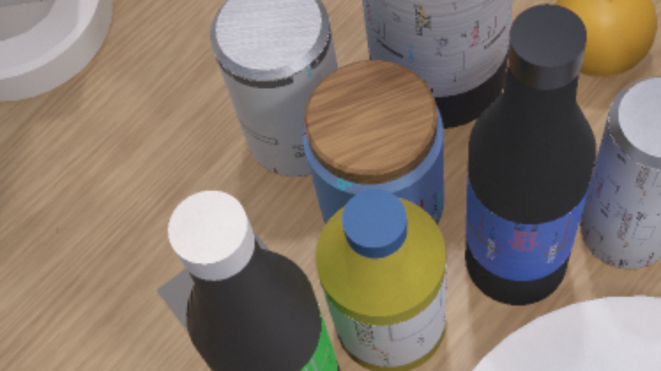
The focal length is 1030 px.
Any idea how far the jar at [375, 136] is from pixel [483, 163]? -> 2.9 in
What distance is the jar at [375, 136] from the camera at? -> Its depth is about 20.9 in.
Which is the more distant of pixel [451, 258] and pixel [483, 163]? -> It's pixel [451, 258].
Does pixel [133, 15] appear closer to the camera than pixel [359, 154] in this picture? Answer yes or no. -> No.
